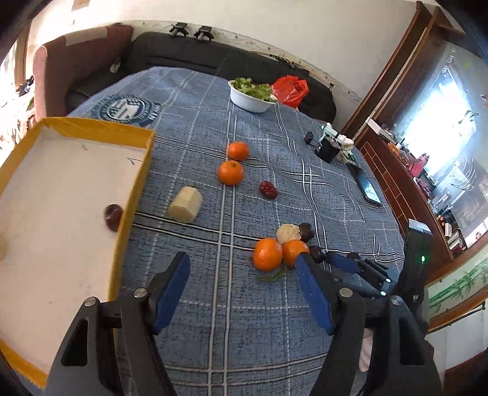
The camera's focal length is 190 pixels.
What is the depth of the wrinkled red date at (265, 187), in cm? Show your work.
Actual span ≈ 3.3 cm
Edge pixels: (260, 182), (275, 197)
Apparent span = √((275 − 260)² + (197 − 182)²) = 21 px
Distance from the camera = focal length × actual span / apparent span = 190 × 3.3 / 21 = 29.9 cm
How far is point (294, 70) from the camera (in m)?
1.214
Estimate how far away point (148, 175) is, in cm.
22.9
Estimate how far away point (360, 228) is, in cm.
31.8
